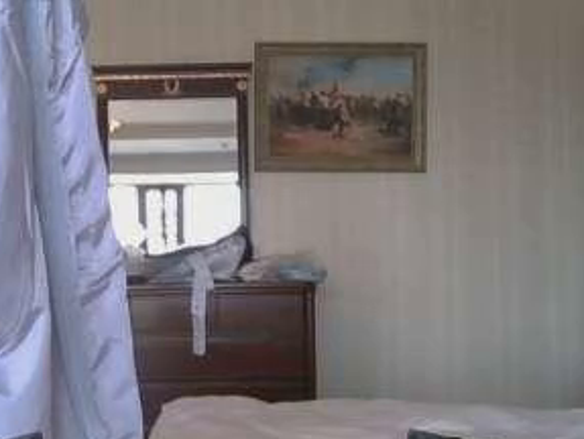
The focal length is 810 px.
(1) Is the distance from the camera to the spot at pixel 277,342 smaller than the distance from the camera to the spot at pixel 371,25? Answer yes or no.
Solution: yes
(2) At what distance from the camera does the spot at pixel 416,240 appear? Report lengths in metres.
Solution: 3.95 m
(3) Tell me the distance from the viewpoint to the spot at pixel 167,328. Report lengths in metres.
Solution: 3.27 m
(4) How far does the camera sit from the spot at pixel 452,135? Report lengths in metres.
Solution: 4.00 m
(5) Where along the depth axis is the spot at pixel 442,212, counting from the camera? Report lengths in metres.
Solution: 3.97 m
